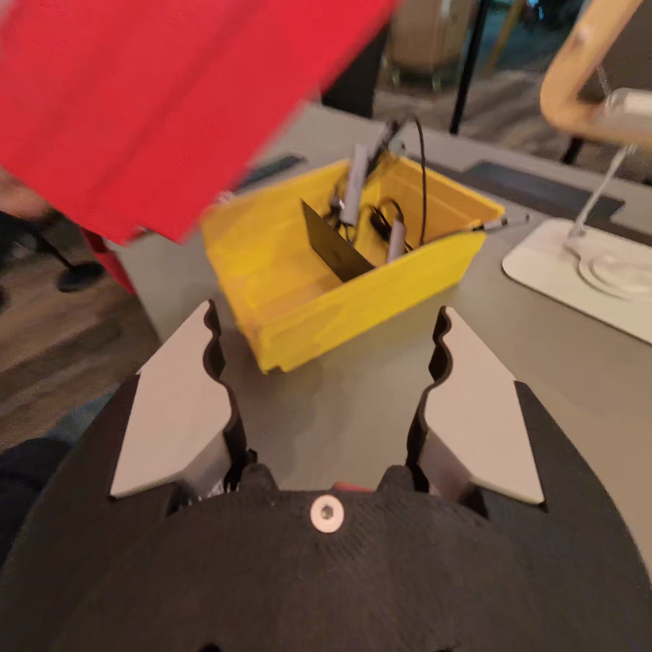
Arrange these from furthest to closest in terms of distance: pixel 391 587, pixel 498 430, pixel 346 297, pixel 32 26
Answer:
pixel 346 297
pixel 32 26
pixel 498 430
pixel 391 587

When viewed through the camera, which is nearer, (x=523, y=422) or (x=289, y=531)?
(x=289, y=531)

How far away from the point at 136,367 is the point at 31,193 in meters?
1.121

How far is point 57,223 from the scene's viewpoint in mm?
1996

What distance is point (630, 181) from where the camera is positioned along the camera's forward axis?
1.678m

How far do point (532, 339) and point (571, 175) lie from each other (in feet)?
1.368

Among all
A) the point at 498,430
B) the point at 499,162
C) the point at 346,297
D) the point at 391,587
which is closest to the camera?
the point at 391,587

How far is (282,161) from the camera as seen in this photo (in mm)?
682

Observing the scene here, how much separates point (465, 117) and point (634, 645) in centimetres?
340.4

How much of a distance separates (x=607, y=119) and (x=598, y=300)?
0.618ft

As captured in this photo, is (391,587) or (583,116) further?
(583,116)

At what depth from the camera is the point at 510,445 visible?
0.066 m

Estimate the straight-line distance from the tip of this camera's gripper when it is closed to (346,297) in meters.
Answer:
0.104

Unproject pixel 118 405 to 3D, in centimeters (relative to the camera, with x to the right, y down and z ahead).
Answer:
(-5.6, 2.2, 7.5)

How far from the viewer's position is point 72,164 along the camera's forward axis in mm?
137

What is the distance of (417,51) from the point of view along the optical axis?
2.937m

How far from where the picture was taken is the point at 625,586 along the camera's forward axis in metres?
0.045

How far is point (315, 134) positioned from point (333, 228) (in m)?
0.577

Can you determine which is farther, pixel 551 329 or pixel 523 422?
pixel 551 329

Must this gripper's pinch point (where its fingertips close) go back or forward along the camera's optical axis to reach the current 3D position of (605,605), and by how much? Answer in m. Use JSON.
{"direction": "back", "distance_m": 0.110}

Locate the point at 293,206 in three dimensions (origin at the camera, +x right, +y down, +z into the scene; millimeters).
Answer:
(-46, -169, 385)

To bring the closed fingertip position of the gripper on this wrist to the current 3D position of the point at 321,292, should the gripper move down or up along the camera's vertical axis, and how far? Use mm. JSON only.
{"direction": "up", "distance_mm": 31}

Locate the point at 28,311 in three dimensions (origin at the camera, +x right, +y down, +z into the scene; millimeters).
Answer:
(-1596, -75, 1465)

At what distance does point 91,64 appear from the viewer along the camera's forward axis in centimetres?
11.8

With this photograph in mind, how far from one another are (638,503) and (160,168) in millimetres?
406

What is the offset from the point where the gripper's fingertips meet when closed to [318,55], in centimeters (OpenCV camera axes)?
(-0.5, -13.9, 0.3)

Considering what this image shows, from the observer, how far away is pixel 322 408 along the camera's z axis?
0.918 feet
